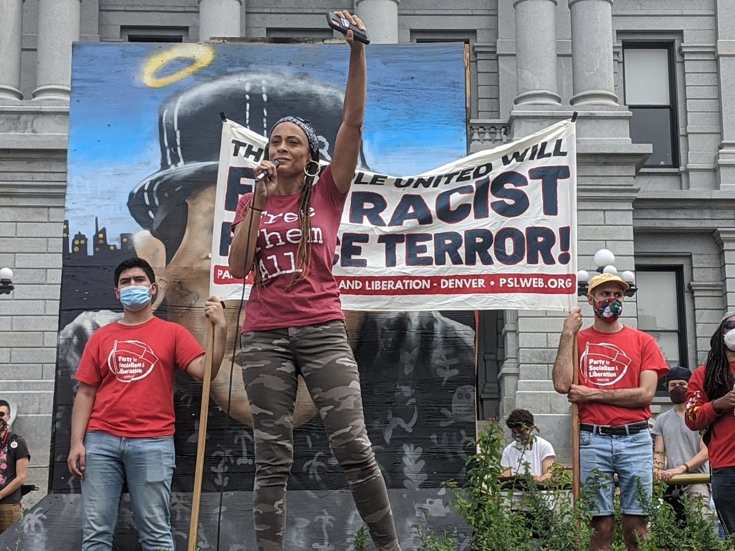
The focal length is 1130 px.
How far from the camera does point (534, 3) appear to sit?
25734 mm

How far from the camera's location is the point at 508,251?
26.0 feet

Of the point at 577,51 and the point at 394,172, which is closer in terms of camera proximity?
the point at 394,172

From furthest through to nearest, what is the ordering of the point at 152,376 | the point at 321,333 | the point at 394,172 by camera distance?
1. the point at 394,172
2. the point at 152,376
3. the point at 321,333

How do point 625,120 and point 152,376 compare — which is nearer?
point 152,376

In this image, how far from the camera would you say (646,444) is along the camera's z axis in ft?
24.0

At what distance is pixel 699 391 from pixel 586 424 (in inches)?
34.5

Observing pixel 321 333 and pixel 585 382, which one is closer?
pixel 321 333

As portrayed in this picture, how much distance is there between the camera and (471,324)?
795cm

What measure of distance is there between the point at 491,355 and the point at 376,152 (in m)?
17.4

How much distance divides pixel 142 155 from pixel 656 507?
4311 millimetres

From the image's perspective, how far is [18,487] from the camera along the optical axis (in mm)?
10445

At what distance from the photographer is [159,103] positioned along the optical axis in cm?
833

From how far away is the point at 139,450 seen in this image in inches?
267

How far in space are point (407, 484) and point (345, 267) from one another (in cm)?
156

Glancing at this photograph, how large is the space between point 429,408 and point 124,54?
11.4ft

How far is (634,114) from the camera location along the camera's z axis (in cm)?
2802

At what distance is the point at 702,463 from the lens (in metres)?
10.5

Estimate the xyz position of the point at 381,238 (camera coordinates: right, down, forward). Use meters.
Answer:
(0.10, -0.26, 7.96)

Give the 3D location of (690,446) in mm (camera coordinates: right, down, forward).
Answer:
(3123, 1655, 10891)

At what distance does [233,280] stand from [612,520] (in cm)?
298

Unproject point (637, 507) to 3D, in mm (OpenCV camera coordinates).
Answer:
(1720, 1482, 7184)

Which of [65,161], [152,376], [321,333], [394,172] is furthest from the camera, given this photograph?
[65,161]
